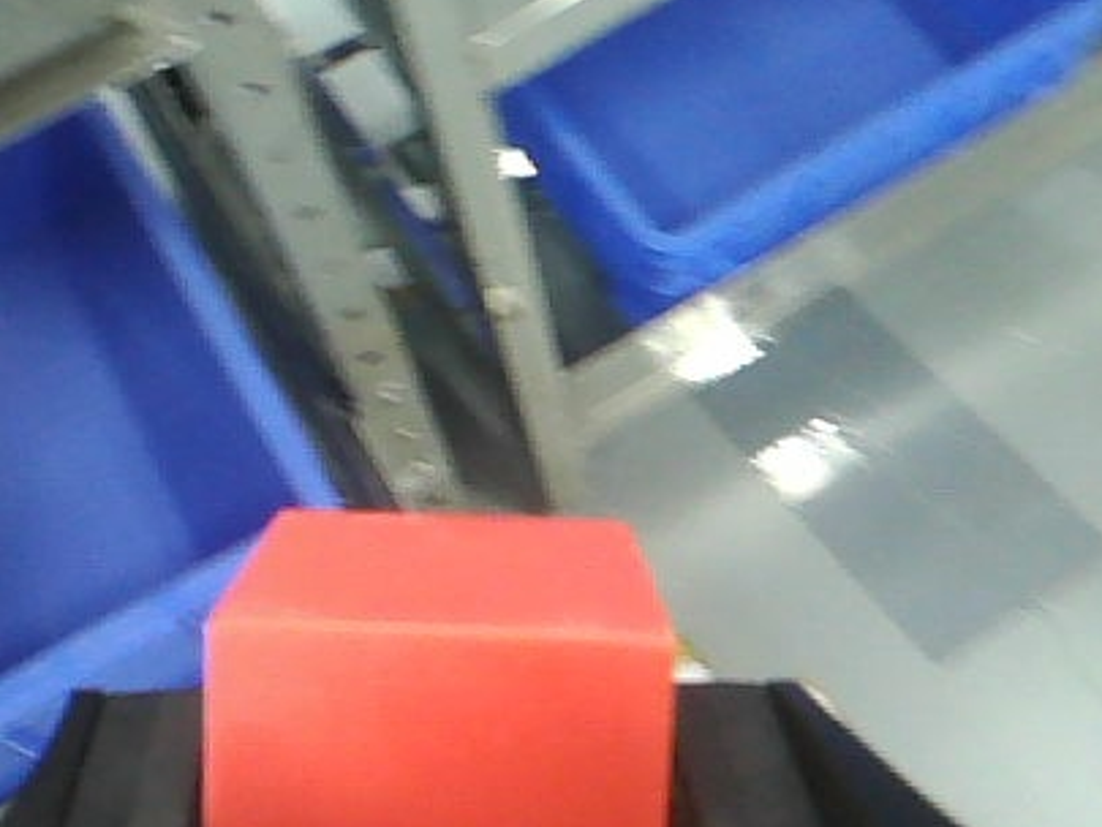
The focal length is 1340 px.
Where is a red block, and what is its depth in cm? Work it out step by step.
Position in the image: (442, 692)
Edge pixels: (208, 776), (668, 793)
Size in the image = √((668 - 208)² + (793 - 776)²) = 460 px
Actual size ≈ 3.4 cm
Distance = focal length × actual size / size in the image = 1340 × 3.4 / 460 = 9.9 cm
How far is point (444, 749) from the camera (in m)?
0.100
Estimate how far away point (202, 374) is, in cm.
100.8
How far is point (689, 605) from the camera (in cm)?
126.1
